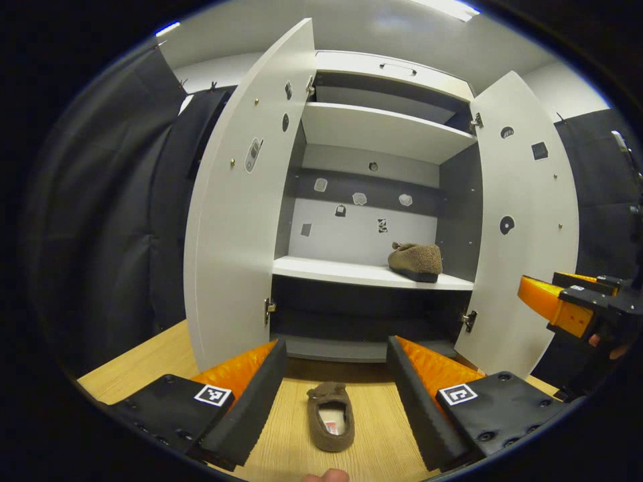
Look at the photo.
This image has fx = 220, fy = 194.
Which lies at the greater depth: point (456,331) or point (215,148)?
point (456,331)

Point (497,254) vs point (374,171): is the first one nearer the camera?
Yes

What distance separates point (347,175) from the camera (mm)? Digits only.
713

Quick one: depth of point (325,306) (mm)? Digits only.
715

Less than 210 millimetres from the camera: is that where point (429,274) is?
No

